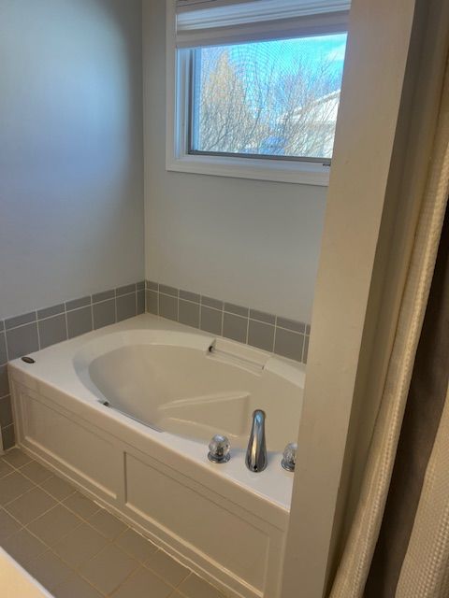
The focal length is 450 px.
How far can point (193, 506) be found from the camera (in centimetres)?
167

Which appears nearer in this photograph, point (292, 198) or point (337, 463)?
point (337, 463)

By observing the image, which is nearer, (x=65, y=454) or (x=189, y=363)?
(x=65, y=454)

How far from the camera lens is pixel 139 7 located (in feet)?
7.59

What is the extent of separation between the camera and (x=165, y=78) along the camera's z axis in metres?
2.37

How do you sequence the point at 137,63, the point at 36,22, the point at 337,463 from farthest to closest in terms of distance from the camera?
the point at 137,63 → the point at 36,22 → the point at 337,463

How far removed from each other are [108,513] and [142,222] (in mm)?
1568

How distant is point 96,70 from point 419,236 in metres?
1.98

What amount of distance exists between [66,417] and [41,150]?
122cm

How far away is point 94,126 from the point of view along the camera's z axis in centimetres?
227

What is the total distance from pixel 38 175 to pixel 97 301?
747 millimetres

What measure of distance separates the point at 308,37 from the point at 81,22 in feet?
3.42

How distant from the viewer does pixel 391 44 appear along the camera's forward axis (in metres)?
0.72

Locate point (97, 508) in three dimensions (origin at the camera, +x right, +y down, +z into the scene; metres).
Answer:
(-0.56, 0.93, 2.00)

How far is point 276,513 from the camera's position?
4.67 ft

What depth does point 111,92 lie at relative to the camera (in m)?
2.30

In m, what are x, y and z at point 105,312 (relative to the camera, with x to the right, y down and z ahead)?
(-0.68, 0.08, 2.58)

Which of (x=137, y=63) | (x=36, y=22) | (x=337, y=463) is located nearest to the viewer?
(x=337, y=463)

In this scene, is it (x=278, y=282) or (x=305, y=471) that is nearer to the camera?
(x=305, y=471)

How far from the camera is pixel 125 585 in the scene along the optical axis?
166 centimetres

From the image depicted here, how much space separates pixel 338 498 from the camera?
104 cm

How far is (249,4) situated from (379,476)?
1.97 metres

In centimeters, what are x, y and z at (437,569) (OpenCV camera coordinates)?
(37, 47, 79)
